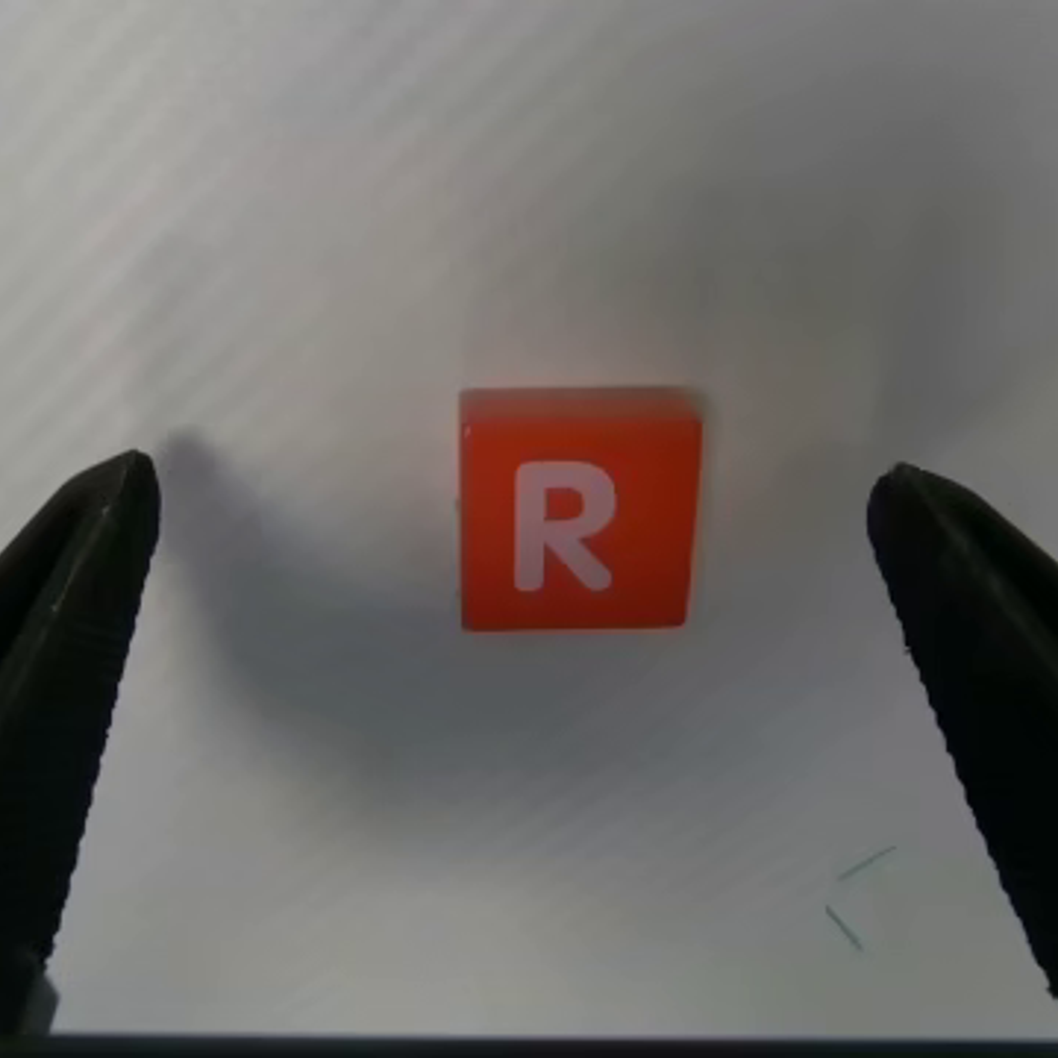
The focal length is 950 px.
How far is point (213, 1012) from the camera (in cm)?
16.8
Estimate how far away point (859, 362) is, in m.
0.127
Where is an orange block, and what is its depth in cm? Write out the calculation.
Position in the image: (583, 456)
Edges: (462, 509), (695, 509)
Apparent size = 695 - 462 = 233 px
Physical size ≈ 2.9 cm
Distance from the camera = focal length · physical size / apparent size = 950 · 2.9 / 233 = 11.8 cm
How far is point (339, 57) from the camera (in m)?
0.113
